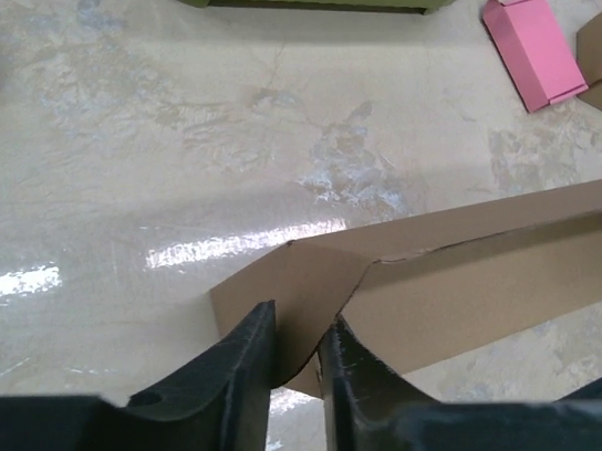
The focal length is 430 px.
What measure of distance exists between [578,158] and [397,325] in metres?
0.43

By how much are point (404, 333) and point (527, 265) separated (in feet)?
0.29

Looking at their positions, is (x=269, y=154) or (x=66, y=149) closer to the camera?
(x=66, y=149)

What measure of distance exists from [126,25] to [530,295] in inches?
13.95

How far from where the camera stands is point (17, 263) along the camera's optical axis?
28.9 centimetres

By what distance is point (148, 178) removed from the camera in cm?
33.0

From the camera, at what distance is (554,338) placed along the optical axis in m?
0.44

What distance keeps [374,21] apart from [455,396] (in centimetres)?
37.7

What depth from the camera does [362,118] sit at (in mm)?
412

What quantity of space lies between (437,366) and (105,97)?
1.170 feet

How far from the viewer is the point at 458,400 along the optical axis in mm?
386

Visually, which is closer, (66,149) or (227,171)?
(66,149)

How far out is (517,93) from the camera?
0.50m

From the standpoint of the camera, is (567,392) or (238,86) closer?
(238,86)

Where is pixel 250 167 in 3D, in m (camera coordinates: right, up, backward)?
(-0.041, 0.048, -0.361)

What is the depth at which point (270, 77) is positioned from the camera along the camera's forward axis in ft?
1.26

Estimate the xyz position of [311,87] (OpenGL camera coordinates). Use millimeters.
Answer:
(10, 126, -398)

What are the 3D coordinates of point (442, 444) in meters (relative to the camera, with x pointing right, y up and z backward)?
(0.010, -0.016, -0.030)

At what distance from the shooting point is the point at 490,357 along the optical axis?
409mm

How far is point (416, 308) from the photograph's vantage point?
0.23 meters

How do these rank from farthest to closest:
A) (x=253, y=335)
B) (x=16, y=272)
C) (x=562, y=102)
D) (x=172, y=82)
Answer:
1. (x=562, y=102)
2. (x=172, y=82)
3. (x=16, y=272)
4. (x=253, y=335)

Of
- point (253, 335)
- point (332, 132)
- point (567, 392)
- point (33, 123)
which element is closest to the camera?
point (253, 335)

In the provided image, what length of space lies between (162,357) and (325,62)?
0.966ft
